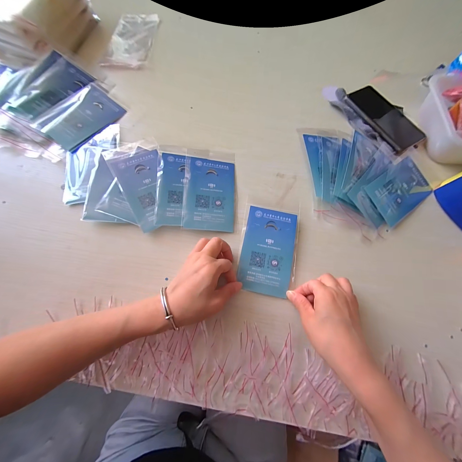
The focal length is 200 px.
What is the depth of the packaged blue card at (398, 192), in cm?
35.0
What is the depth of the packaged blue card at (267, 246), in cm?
31.2
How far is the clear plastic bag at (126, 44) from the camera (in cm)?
46.3
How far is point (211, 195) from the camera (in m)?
0.340
